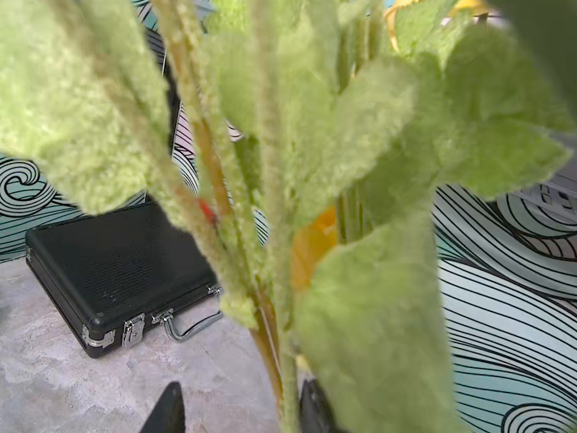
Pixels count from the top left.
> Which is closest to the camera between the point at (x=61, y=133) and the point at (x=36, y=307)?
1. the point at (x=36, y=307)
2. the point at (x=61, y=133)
2
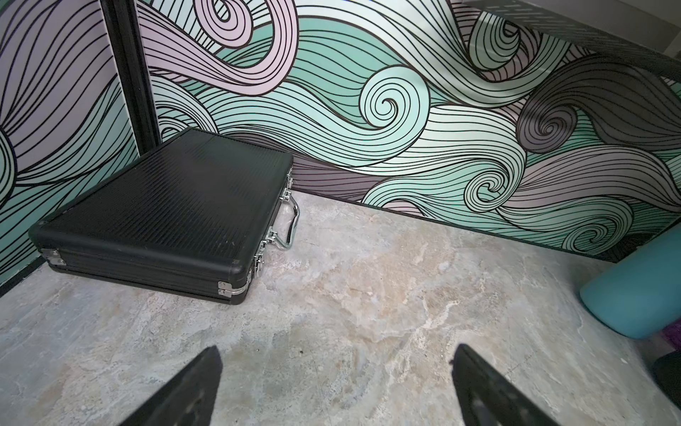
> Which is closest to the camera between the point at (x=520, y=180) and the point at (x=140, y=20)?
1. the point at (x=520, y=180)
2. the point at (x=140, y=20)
2
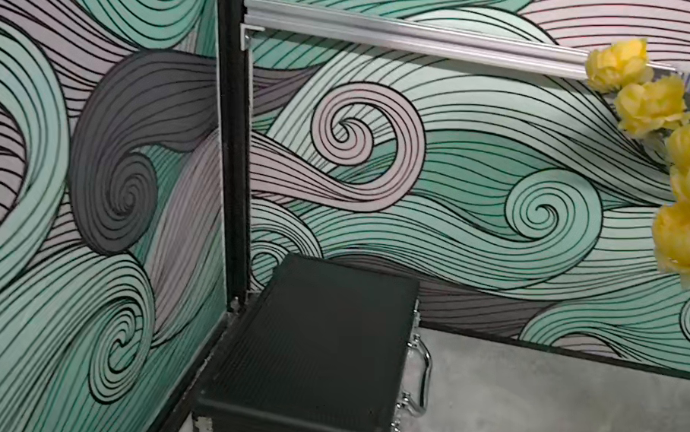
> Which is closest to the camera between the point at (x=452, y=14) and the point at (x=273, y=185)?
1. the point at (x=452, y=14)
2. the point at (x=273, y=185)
1
